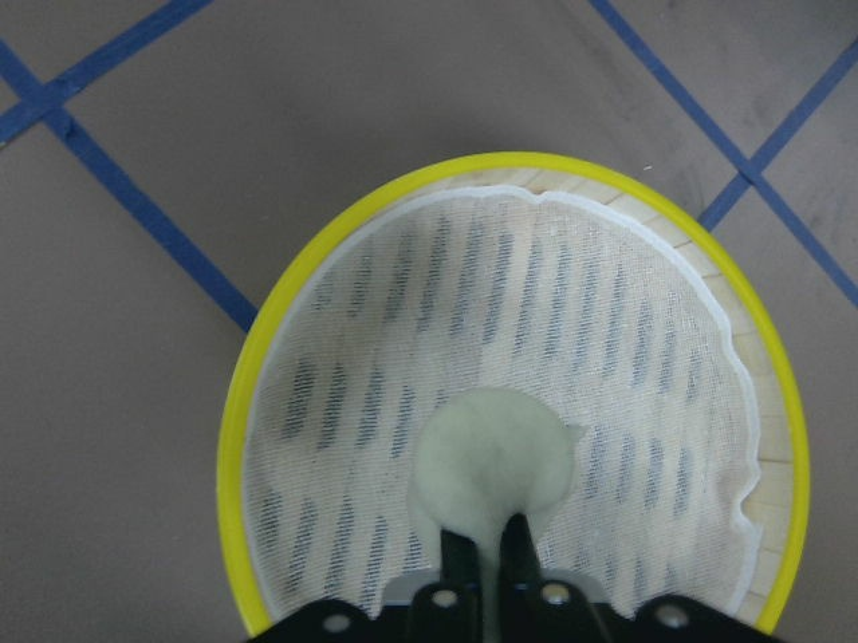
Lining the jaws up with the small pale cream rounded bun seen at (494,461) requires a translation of 3 mm right and 24 mm up.
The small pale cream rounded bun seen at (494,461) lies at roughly 153 mm from the camera.
